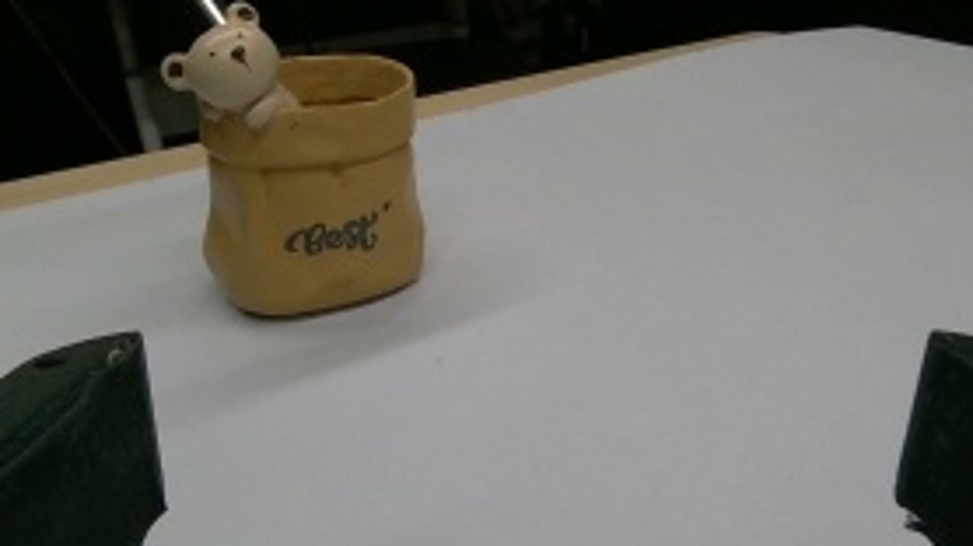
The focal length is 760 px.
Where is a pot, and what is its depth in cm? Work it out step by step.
Location: (313, 183)
Endpoints: (205, 149), (411, 138)
Size in the image = √((411 - 205)² + (149 - 138)²) = 206 px
Real size ≈ 7.0 cm
Depth = focal length × real size / size in the image = 760 × 7.0 / 206 = 25.8 cm
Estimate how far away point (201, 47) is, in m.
0.23
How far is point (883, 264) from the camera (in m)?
0.32
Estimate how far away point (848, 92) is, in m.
0.50
